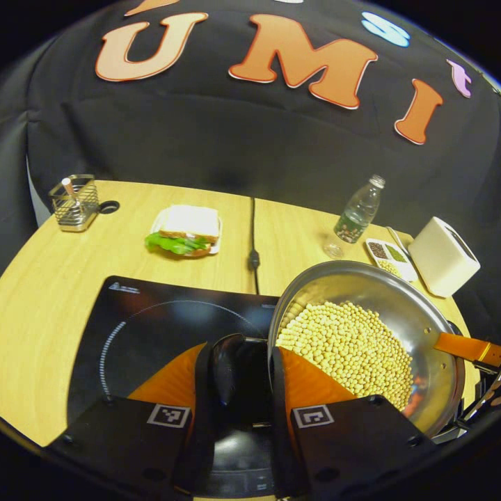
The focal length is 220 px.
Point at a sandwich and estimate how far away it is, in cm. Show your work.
Pixel: (186, 235)
Edges: (159, 227), (218, 234)
Apparent size = √((218 - 159)² + (234 - 227)²) = 59 px
True size ≈ 10.5 cm
Depth = focal length · true size / apparent size = 220 · 10.5 / 59 = 39.2 cm
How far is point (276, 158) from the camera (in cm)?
51.6
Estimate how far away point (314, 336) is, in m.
0.199
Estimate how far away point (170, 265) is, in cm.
36.8
